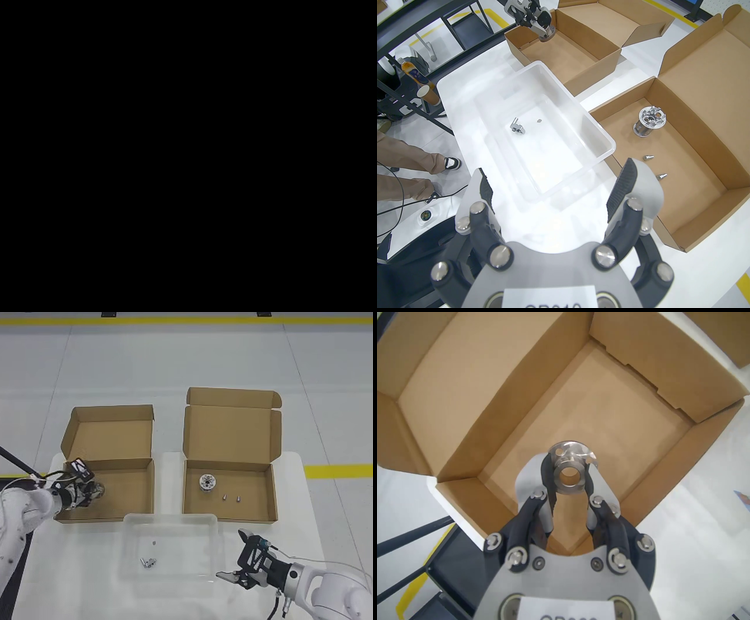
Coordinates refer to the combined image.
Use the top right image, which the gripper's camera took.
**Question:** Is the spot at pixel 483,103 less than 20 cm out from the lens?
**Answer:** No

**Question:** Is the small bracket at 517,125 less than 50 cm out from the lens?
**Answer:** Yes

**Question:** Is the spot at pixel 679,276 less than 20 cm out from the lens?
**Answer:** No

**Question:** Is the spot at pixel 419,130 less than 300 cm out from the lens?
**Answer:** Yes

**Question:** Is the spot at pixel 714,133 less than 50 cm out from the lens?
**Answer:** Yes

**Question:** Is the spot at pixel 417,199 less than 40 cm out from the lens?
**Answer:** No

